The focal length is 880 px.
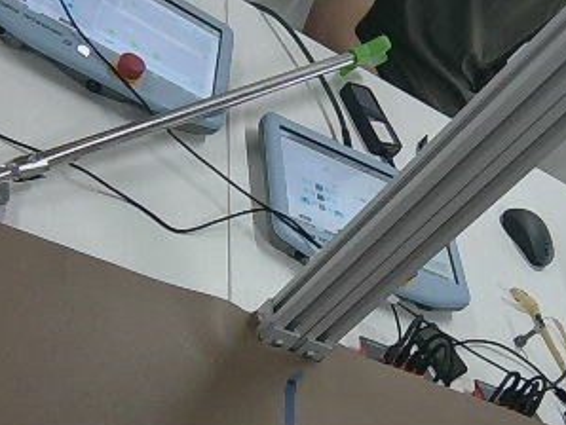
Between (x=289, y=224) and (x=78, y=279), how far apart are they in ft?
1.183

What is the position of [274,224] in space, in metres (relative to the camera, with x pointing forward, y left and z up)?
(0.980, 0.009, -0.014)

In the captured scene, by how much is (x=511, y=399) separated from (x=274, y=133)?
0.424 metres

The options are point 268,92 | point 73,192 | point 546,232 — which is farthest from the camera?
point 546,232

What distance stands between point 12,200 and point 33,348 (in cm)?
25.2

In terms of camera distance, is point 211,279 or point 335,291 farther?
point 211,279

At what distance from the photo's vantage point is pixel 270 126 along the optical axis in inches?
43.04

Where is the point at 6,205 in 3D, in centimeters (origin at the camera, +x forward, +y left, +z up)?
(81.5, 24.7, 0.5)

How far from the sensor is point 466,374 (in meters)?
1.054

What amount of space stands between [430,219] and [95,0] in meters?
0.580

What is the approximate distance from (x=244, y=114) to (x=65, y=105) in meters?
0.255

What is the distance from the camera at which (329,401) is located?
2.409 ft

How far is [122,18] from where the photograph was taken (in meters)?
1.061

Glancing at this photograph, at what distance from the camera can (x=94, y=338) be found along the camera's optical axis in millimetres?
638

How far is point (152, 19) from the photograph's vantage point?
1096 mm

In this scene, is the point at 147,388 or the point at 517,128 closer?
the point at 517,128

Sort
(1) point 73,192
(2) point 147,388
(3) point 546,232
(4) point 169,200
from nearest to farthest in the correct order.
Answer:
(2) point 147,388, (1) point 73,192, (4) point 169,200, (3) point 546,232

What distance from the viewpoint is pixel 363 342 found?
3.114 feet

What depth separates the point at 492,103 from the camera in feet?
1.871

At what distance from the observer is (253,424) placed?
67.2 centimetres

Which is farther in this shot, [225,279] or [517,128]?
[225,279]

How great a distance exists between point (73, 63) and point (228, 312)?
0.369 metres

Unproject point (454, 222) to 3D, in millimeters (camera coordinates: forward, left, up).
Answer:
(642, -126, -8)
